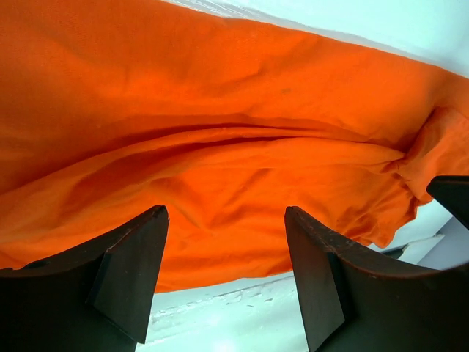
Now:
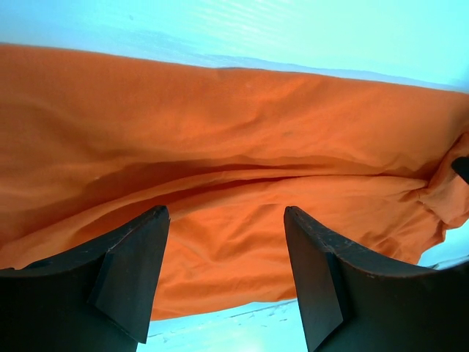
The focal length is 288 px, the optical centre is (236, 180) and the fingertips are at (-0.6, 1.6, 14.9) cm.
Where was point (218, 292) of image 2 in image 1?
[210, 266]
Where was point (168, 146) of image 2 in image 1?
[171, 97]
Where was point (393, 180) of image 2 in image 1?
[377, 148]
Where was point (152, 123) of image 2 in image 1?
[158, 68]
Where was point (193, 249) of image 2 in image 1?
[188, 216]
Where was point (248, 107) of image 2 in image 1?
[252, 59]
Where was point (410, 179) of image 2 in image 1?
[390, 149]
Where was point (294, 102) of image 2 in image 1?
[293, 59]
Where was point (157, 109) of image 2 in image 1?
[164, 53]
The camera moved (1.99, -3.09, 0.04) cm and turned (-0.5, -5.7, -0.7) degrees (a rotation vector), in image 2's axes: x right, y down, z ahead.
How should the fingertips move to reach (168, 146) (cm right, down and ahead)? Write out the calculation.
In image 1: (171, 97)
Lens distortion: small
With the camera's turn undone = (171, 97) rotated by (0.5, 5.7, 0.7) degrees = (201, 95)
Parallax in y = 95 − 146 = -51 px
Pixels from centre = 95 − 180 = -85 px
Depth = (focal length × move down − pixels from centre × move ahead) ÷ parallax = (288 × (-3.09) − (-85) × 0.04) ÷ (-51) = (-889.92 − (-3.4)) ÷ (-51) = -886.52 ÷ (-51) = 17.4 cm
Right of the camera = (x − centre x) × depth ÷ focal length = (168 − 236) × 17.4 ÷ 288 = -4.1 cm
Down from the camera = (y − centre y) × depth ÷ focal length = (146 − 180) × 17.4 ÷ 288 = -2.1 cm
From the fingertips = (right, down, depth) − fingertips = (-4.1, -2.1, 17.4) − (-0.6, 1.6, 14.9) = (-3.5, -3.7, 2.5) cm
Between the fingers? no
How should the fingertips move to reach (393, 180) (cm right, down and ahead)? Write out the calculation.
In image 1: (377, 148)
Lens distortion: small
With the camera's turn undone = (377, 148) rotated by (0.5, 5.7, 0.7) degrees = (415, 146)
Parallax in y = 146 − 180 = -34 px
Pixels from centre = 146 − 180 = -34 px
Depth = (focal length × move down − pixels from centre × move ahead) ÷ parallax = (288 × (-3.09) − (-34) × 0.04) ÷ (-34) = (-889.92 − (-1.36)) ÷ (-34) = -888.56 ÷ (-34) = 26.1 cm
Right of the camera ≈ 14.4 cm
Down from the camera ≈ 0.0 cm
From the fingertips = (right, down, depth) − fingertips = (14.4, 0.0, 26.1) − (-0.6, 1.6, 14.9) = (15.0, -1.6, 11.2) cm
Between the fingers? no
